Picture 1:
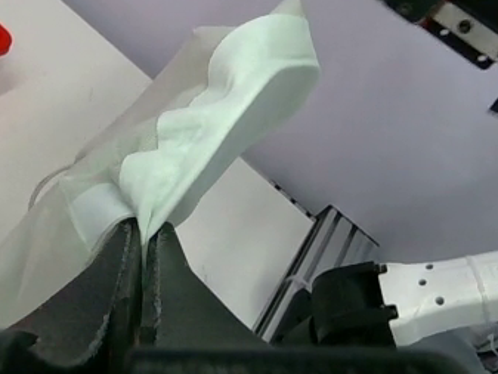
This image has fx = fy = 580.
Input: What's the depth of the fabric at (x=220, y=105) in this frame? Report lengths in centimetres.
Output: That's 15.1 cm.
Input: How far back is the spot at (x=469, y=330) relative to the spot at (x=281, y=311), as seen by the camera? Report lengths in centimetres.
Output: Estimated 17.2 cm.
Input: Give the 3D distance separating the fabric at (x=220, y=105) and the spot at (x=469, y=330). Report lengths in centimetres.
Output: Roughly 80.7 cm in a straight line.
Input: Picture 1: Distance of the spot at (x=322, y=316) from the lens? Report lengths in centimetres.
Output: 55.6 cm, roughly.
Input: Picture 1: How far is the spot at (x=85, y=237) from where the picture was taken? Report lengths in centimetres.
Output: Close to 14.8 cm.
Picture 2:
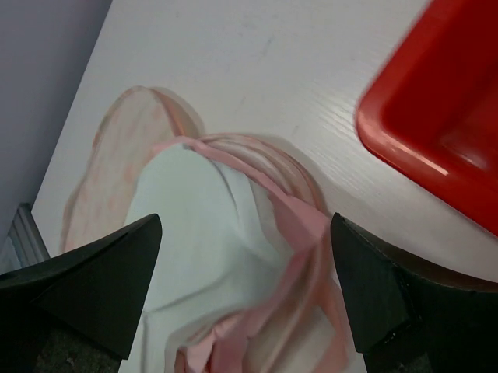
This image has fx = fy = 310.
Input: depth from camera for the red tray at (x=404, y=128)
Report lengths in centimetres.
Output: Roughly 14.1 cm.
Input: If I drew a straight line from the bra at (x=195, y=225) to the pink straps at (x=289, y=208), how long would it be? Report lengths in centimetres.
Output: Close to 6.4 cm.
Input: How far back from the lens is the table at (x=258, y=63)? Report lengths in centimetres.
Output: Depth: 27.1 cm.
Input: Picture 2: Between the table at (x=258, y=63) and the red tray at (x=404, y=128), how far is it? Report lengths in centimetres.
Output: 16.7 cm or so.
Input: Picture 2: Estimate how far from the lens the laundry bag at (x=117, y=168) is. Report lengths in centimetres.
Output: About 35.4 cm.
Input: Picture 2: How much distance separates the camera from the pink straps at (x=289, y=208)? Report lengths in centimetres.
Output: Maybe 19.9 cm.
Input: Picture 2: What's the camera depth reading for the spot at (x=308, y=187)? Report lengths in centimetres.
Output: 21.7 cm, roughly.
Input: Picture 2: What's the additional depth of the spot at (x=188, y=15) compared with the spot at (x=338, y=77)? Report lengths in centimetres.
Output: Close to 10.4 cm.
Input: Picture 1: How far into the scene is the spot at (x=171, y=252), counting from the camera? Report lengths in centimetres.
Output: Looks like 11.7 cm.
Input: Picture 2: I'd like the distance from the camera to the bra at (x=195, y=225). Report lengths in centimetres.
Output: The depth is 20.6 cm.
